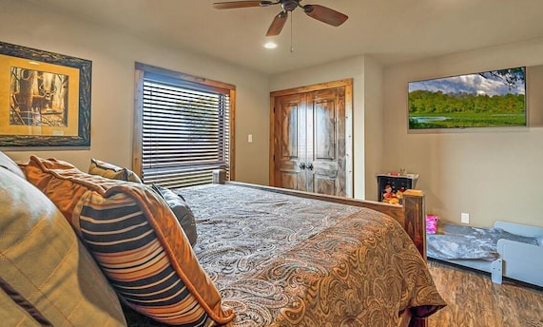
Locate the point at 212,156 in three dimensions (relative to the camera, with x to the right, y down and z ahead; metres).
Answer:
(-0.85, -0.10, 3.85)

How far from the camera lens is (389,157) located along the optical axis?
4079mm

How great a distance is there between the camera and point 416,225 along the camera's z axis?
160 centimetres

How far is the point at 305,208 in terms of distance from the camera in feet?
5.87

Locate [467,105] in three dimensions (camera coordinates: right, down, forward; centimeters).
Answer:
(245, -73, 340)

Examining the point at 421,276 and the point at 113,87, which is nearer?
the point at 421,276

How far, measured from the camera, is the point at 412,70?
3840 millimetres

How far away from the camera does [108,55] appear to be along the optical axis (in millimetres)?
2733

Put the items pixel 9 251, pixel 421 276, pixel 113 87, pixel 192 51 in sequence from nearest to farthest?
pixel 9 251 → pixel 421 276 → pixel 113 87 → pixel 192 51

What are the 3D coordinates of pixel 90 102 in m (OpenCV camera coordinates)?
(-1.77, -0.60, 2.61)

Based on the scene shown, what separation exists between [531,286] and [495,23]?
2.51 meters

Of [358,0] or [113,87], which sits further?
[113,87]

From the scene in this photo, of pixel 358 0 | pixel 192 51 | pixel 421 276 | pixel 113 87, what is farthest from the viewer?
pixel 192 51

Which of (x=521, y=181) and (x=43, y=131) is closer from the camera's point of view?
(x=43, y=131)

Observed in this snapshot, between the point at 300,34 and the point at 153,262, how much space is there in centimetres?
296

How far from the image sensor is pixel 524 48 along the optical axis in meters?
3.12

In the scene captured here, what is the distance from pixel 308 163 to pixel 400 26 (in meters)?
2.18

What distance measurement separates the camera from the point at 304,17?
2566 mm

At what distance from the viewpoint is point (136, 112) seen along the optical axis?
2963 mm

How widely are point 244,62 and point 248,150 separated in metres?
1.33

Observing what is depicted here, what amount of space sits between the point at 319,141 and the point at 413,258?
282 centimetres

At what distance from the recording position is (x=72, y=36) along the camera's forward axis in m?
2.49

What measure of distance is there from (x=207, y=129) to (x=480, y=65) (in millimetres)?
3598
